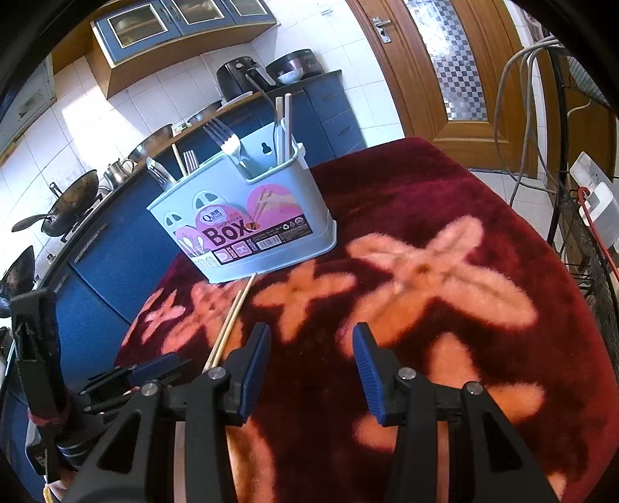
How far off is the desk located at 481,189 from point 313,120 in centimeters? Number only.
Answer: 108.4
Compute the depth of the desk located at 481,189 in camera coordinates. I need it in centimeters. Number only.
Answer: 21.8
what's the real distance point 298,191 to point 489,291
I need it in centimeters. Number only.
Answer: 18.3
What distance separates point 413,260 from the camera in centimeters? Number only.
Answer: 19.1
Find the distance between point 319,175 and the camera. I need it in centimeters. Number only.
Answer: 42.8
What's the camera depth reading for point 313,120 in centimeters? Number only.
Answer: 105.1
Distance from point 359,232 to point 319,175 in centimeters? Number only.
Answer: 22.3
